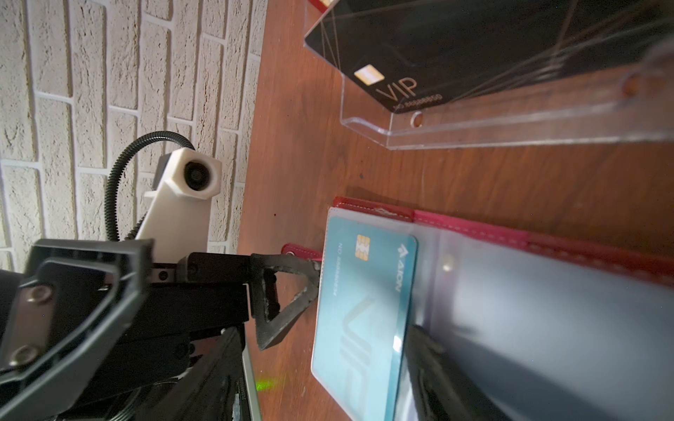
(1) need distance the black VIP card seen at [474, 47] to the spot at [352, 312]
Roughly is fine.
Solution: It's about 10 cm.
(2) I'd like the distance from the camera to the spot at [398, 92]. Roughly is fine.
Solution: Estimated at 10 cm.
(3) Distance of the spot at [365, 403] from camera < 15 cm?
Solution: yes
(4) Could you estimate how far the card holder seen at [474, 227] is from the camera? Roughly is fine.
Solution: It's about 8 cm away.
